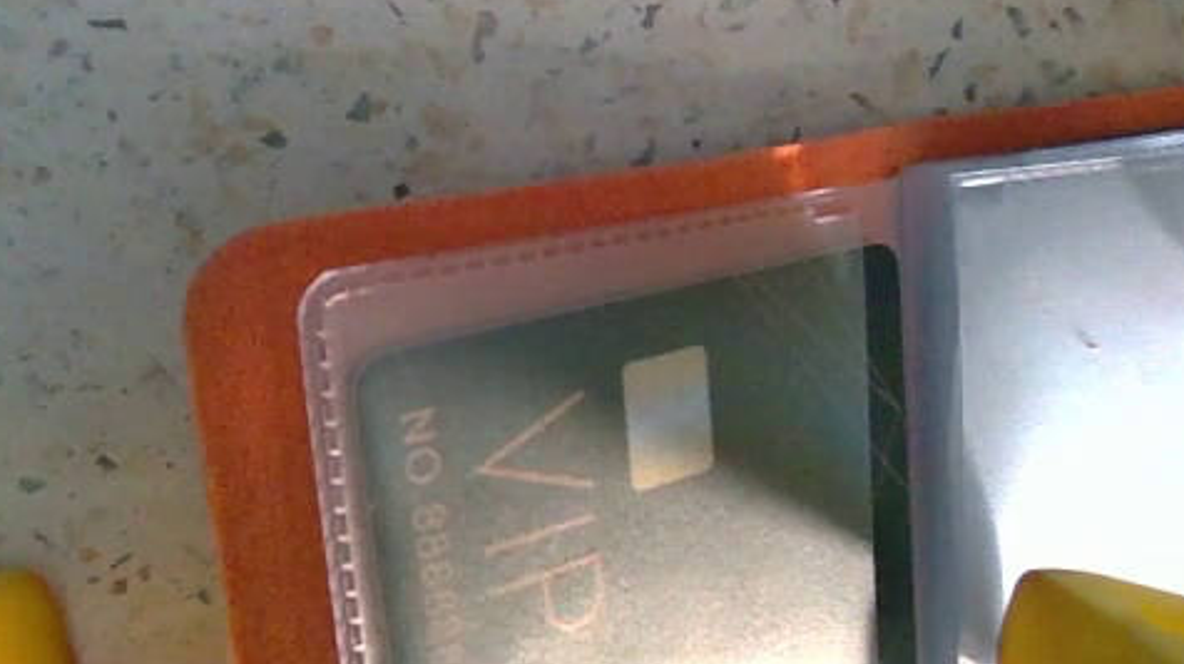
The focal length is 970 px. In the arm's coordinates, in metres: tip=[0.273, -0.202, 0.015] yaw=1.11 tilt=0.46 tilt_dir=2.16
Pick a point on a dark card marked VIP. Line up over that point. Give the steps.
Dark card marked VIP: at (630, 568)
Spot straight below the gripper: (518, 620)
Offset right in the picture ≈ 0.005 m
Offset up in the picture ≈ 0.010 m
Picture right, in the arm's axes = (cos(yaw), sin(yaw)) = (cos(1.11), sin(1.11)) = (0.445, 0.896)
Picture up, in the arm's axes = (-sin(yaw), cos(yaw)) = (-0.896, 0.445)
Move = offset right × picture right + offset up × picture up = 0.005 × (0.445, 0.896) + 0.010 × (-0.896, 0.445) = (-0.007, 0.009) m
New position = tip + move = (0.273, -0.202) + (-0.007, 0.009) = (0.266, -0.193) m
Distance to move = √((-0.007)² + 0.009²) = 0.011 m
Lined up already (within 0.02 m)? 0.011 < 0.02, so yes
